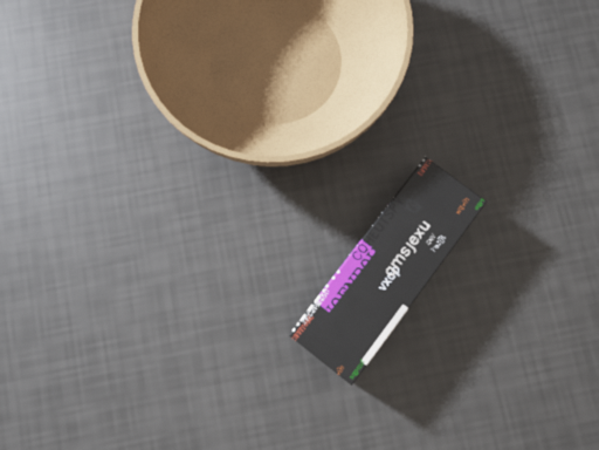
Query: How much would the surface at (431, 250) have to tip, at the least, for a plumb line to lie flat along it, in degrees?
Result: Roughly 90 degrees.
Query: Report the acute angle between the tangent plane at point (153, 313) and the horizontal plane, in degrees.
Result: Roughly 0 degrees.
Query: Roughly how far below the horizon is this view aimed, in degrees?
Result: Roughly 81 degrees.
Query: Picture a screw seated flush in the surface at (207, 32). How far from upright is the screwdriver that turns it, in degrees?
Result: Roughly 27 degrees.
